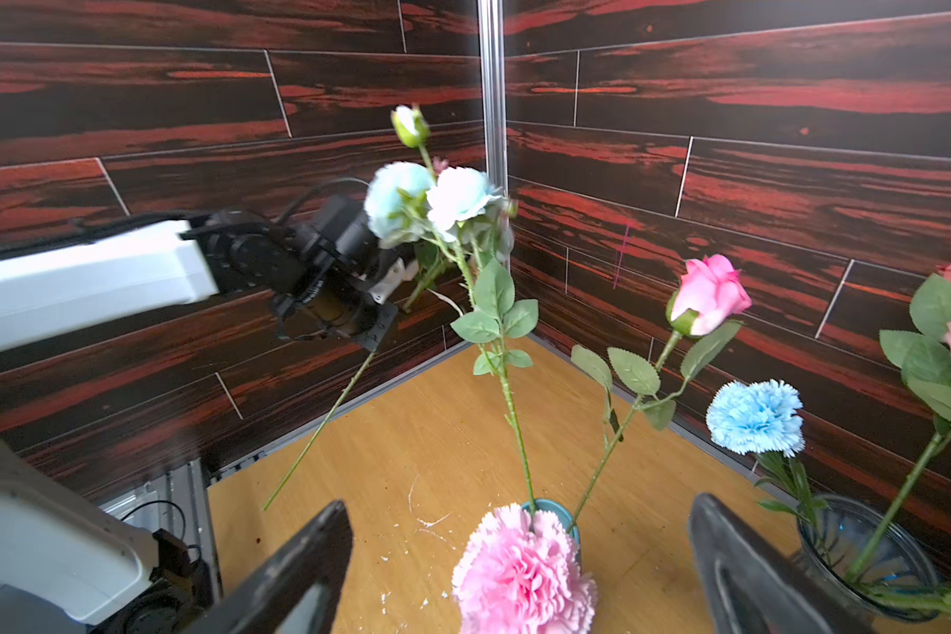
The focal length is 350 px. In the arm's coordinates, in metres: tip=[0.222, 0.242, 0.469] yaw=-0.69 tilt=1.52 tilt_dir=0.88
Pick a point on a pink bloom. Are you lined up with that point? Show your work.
Pink bloom: pixel (523, 590)
Spot straight below the gripper: below the picture
Error right in the picture ~ 0.002 m
Error up in the picture ~ 0.034 m
Picture right, in the arm's axes = (cos(yaw), sin(yaw)) = (cos(-0.69), sin(-0.69)) = (0.771, -0.637)
Picture up, in the arm's axes = (-sin(yaw), cos(yaw)) = (0.637, 0.771)
Move = error right * picture right + error up * picture up = 0.002 * (0.771, -0.637) + 0.034 * (0.637, 0.771) = (0.023, 0.025) m
Target = tip + move = (0.222, 0.242) + (0.023, 0.025) = (0.245, 0.267) m
Length of the move = sqrt(0.023**2 + 0.025**2) = 0.034 m
Lined up (within 0.02 m)? 0.034 >= 0.02, so no
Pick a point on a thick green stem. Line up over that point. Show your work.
Thick green stem: pixel (917, 472)
Spot straight below the gripper: below the picture
Error right in the picture ~ 0.354 m
Error up in the picture ~ 0.155 m
Picture right, in the arm's axes = (cos(yaw), sin(yaw)) = (cos(-0.69), sin(-0.69)) = (0.771, -0.637)
Picture up, in the arm's axes = (-sin(yaw), cos(yaw)) = (0.637, 0.771)
Move = error right * picture right + error up * picture up = 0.354 * (0.771, -0.637) + 0.155 * (0.637, 0.771) = (0.372, -0.106) m
Target = tip + move = (0.222, 0.242) + (0.372, -0.106) = (0.594, 0.136) m
Length of the move = sqrt(0.372**2 + (-0.106)**2) = 0.387 m
Lined up before moving (within 0.02 m)? 0.387 >= 0.02, so no
